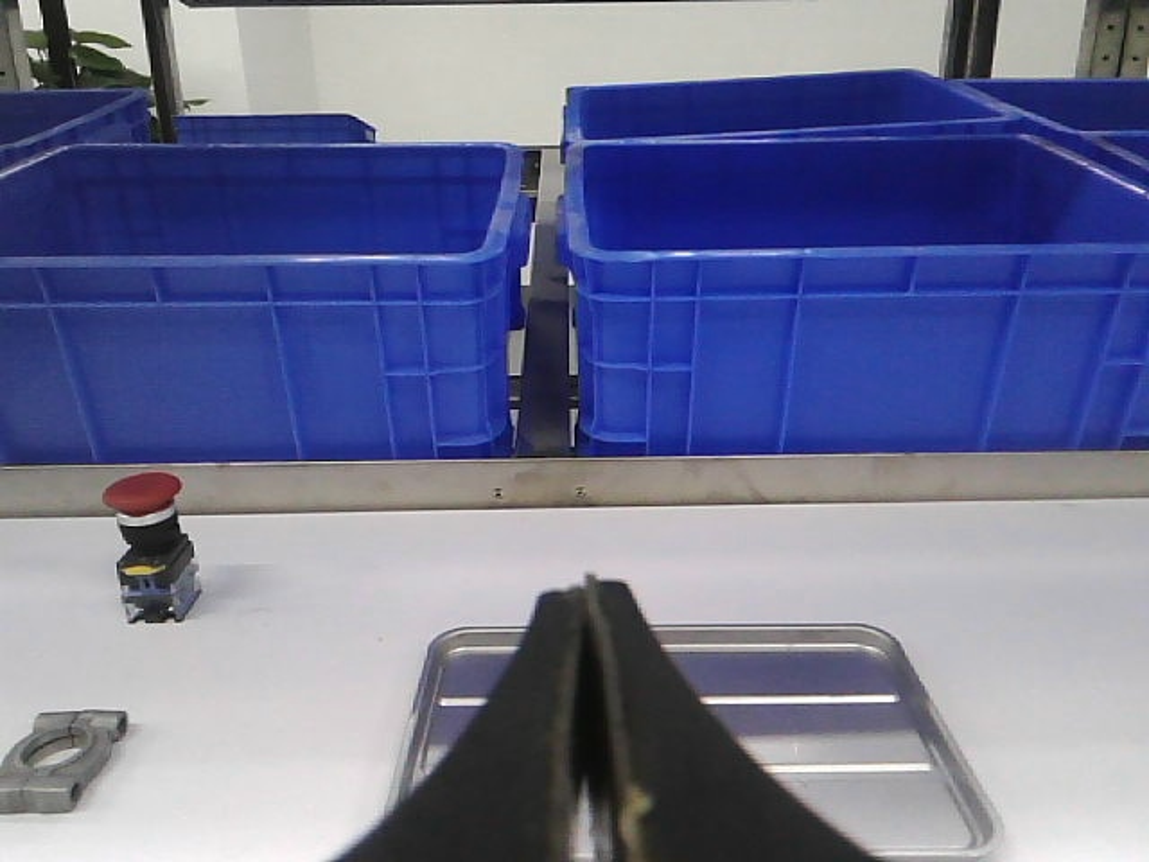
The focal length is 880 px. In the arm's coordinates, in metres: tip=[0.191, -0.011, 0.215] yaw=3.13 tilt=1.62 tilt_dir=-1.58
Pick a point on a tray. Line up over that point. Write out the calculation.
Tray: at (828, 704)
Spot straight below the gripper: below the picture
Error right in the picture: about 0.113 m
Error up in the picture: about 0.257 m
Picture right, in the arm's axes = (cos(yaw), sin(yaw)) = (cos(3.13), sin(3.13)) = (-1.000, 0.012)
Picture up, in the arm's axes = (-sin(yaw), cos(yaw)) = (-0.012, -1.000)
Move = error right * picture right + error up * picture up = 0.113 * (-1.000, 0.012) + 0.257 * (-0.012, -1.000) = (-0.116, -0.256) m
Goal = tip + move = (0.191, -0.011) + (-0.116, -0.256) = (0.075, -0.267) m
Distance to move = sqrt((-0.116)^2 + (-0.256)^2) = 0.281 m
Already lined up (within 0.02 m)? 0.281 >= 0.02, so no
